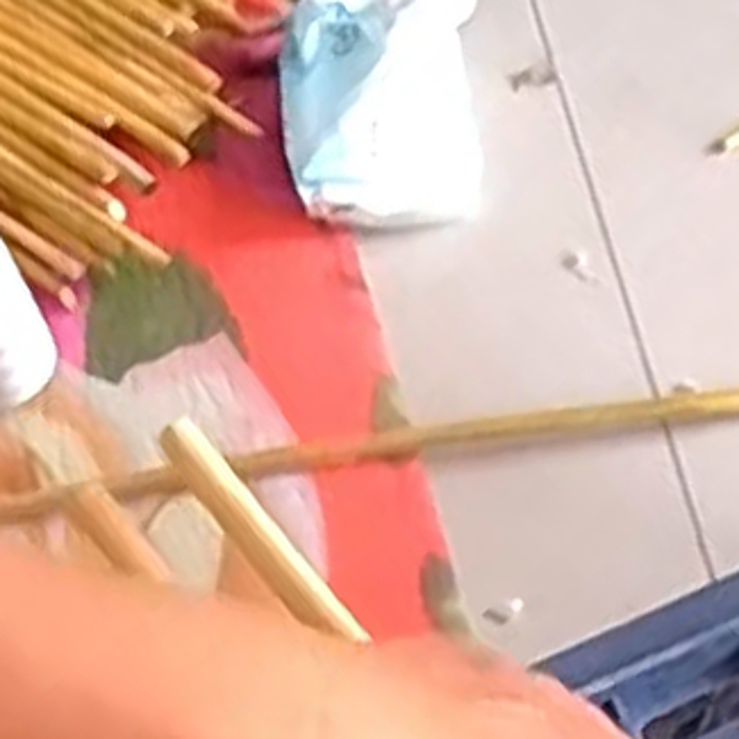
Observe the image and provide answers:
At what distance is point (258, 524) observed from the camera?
398mm

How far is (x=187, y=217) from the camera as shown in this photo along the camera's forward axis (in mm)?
834

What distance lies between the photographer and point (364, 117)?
0.822 metres

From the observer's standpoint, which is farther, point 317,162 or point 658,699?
point 317,162

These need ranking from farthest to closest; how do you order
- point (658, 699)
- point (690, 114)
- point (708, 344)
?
point (690, 114)
point (708, 344)
point (658, 699)

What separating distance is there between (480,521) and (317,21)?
0.987 feet

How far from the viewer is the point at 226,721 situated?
268mm

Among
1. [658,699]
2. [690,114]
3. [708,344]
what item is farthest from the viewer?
[690,114]

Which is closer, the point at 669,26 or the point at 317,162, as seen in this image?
the point at 317,162

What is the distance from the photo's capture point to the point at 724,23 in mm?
910

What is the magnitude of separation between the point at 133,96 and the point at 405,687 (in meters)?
0.608

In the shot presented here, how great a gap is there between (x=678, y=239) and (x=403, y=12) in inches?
7.85

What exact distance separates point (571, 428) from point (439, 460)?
0.070 meters

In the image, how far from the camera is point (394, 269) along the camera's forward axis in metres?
0.834

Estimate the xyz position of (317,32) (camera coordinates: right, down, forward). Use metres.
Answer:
(-0.030, -0.190, 0.850)

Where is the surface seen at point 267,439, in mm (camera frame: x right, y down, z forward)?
(-51, 35, 768)

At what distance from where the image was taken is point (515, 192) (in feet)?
2.815

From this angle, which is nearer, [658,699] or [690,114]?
[658,699]

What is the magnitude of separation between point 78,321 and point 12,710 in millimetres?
568

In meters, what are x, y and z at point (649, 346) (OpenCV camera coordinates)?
(0.149, -0.012, 0.809)

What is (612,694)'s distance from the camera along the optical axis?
16.52 inches

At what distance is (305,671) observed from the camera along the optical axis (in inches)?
11.05

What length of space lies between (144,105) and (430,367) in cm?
22.1
